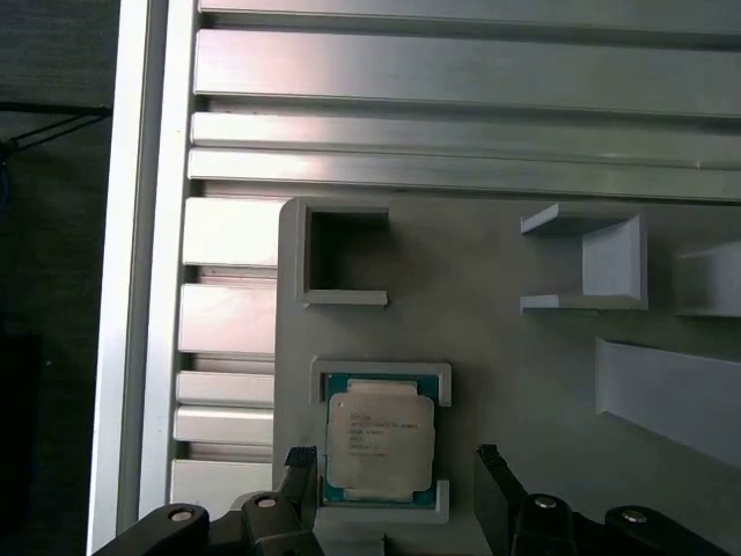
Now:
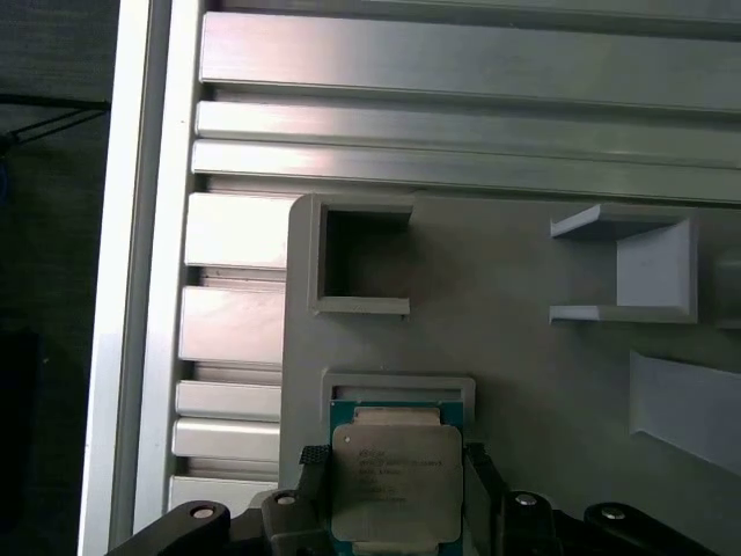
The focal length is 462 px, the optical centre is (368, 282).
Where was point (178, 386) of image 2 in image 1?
[178, 376]
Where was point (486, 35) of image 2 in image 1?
[460, 47]
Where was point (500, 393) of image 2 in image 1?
[476, 378]
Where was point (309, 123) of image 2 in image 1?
[297, 131]
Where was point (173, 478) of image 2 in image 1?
[175, 462]
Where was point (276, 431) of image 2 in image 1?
[270, 416]
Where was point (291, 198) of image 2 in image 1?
[281, 201]
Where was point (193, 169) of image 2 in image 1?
[190, 175]
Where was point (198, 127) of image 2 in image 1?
[193, 137]
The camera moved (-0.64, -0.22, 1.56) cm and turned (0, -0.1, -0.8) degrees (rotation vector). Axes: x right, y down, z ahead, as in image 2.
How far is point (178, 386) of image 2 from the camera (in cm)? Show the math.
In image 1: (178, 376)
Lens distortion: small
With the camera's turn undone = (178, 376) rotated by (0, 0.1, 0.8) degrees = (178, 373)
Parallax in y = 373 - 386 = -13 px
Pixels from centre = 373 - 282 = 91 px
Depth = (focal length * move down - pixels from centre * move ahead) / parallax = (462 * (-0.22) - 91 * 1.56) / (-13) = (-101.64 - 141.96) / (-13) = -243.6 / (-13) = 18.7 cm
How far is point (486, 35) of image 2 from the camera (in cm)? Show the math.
In image 1: (460, 47)
Lens distortion: small
With the camera's turn undone = (460, 47) rotated by (0, 0.1, 0.8) degrees = (464, 48)
Parallax in x = 464 - 486 = -22 px
Pixels from centre = 464 - 368 = 96 px
Depth = (focal length * move right - pixels from centre * move ahead) / parallax = (462 * (-0.64) - 96 * 1.56) / (-22) = (-295.68 - 149.76) / (-22) = -445.44 / (-22) = 20.2 cm
